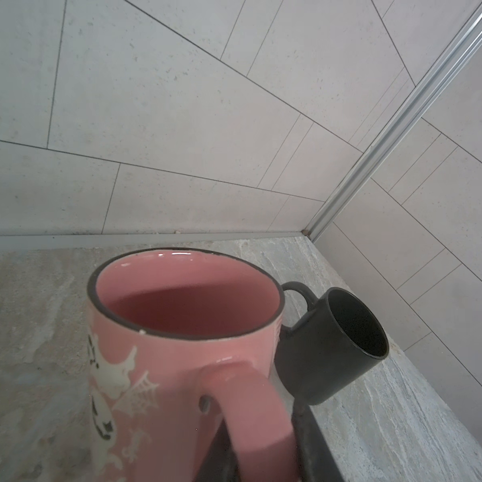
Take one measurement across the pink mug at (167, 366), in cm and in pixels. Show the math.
True size ≈ 6.8 cm
Edge pixels: (89, 369), (271, 363)
Size in the image = sqrt((271 - 89)^2 + (369 - 363)^2) = 182 px
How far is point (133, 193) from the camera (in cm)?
30.9
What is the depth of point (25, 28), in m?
0.176
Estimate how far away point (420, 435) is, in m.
0.370
